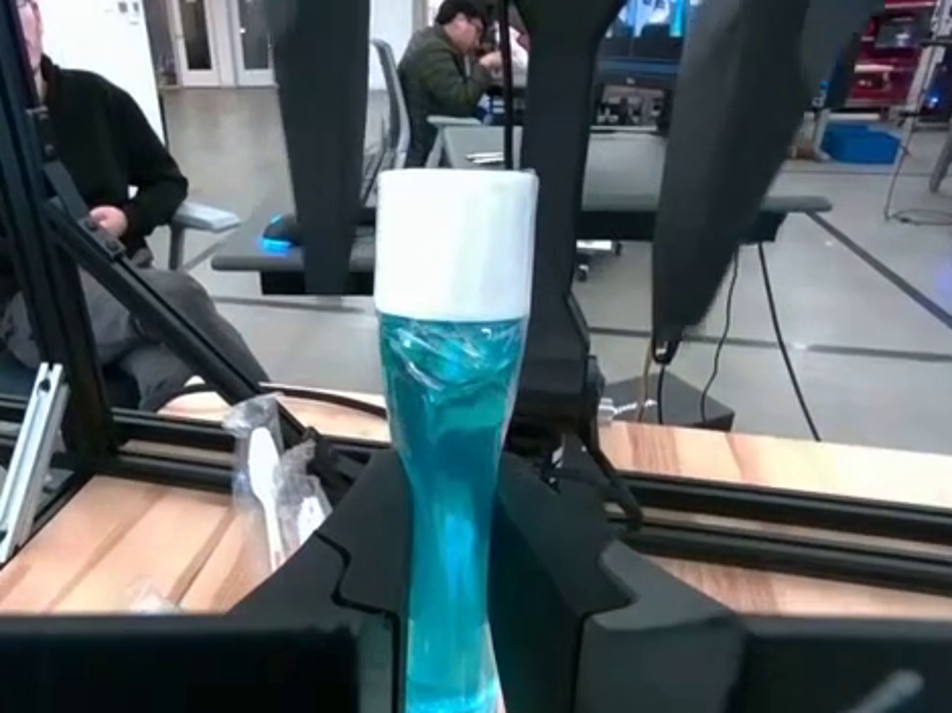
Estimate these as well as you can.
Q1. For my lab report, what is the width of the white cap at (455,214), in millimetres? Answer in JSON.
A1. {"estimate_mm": 21}

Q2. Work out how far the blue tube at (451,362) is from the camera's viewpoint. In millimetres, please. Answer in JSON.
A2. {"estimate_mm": 88}

